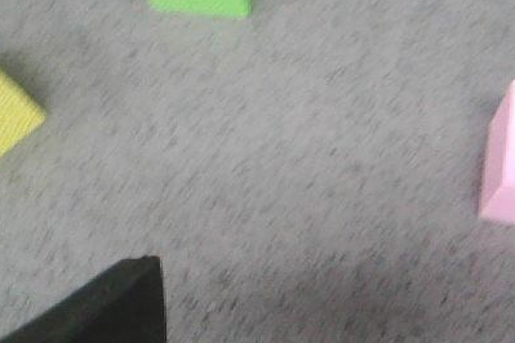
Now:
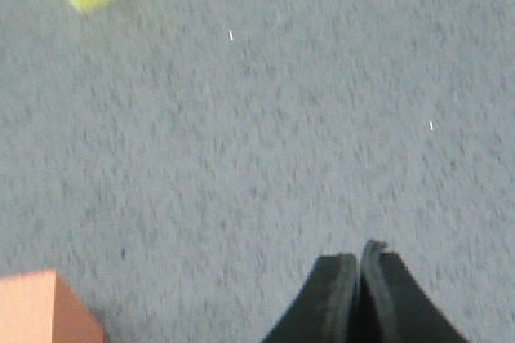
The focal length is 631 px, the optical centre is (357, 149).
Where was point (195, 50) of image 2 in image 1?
[91, 228]
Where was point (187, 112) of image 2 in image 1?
hidden
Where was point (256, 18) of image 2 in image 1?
[156, 175]
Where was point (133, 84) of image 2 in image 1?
[26, 282]
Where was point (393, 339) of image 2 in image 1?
on the gripper
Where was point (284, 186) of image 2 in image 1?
out of view
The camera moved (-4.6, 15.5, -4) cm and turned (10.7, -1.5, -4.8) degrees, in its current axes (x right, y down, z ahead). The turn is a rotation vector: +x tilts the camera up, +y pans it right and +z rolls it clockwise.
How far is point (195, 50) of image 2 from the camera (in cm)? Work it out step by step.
In image 1: (91, 228)
Lens distortion: small
Corrected for the turn = (91, 228) rotated by (-10.7, 1.5, 4.8) degrees = (90, 327)
Shift in y = 327 − 50 = 277 px
Pixels from centre = 327 − 149 = 178 px
Depth = (focal length × move down − pixels from centre × move ahead) ÷ shift = (631 × 15.5 − 178 × (-4)) ÷ 277 = (9780.5 − (-712)) ÷ 277 = 10492.5 ÷ 277 = 37.9 cm
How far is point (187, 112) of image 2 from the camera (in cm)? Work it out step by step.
In image 1: hidden, so can't triangulate
Depth by eye ≈ 35.3 cm
